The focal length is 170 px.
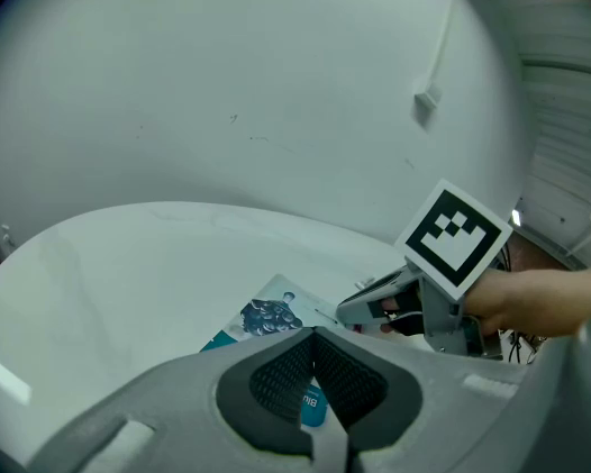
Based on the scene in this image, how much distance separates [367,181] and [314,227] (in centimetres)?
24.9

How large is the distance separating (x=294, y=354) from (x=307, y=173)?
47.3 cm

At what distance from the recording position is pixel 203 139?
0.387 meters

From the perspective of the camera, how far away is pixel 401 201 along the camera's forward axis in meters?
0.589

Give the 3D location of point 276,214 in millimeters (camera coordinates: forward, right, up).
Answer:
(495, -54, 66)

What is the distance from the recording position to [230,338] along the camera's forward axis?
0.144 m

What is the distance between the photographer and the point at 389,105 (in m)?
0.414

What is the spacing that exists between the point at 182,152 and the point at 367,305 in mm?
523

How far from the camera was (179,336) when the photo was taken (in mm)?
127

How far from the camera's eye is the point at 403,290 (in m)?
0.128

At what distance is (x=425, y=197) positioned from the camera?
0.602m

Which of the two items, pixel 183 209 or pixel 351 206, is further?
pixel 351 206

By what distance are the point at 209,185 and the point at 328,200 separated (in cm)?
35.3

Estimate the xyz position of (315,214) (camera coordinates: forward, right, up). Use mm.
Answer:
(546, 63, 74)

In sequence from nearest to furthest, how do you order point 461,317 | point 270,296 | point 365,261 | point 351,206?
point 461,317 → point 270,296 → point 365,261 → point 351,206

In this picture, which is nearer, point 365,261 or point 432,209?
point 432,209

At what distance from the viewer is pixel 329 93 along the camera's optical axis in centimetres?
38.5

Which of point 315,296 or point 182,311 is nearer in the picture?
point 182,311

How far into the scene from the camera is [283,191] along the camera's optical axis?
1.619 ft

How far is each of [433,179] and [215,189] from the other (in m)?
0.815

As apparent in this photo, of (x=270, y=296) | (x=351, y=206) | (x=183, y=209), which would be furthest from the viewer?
(x=351, y=206)

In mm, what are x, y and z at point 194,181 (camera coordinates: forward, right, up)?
(426, -273, 149)

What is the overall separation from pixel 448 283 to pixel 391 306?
0.206 feet
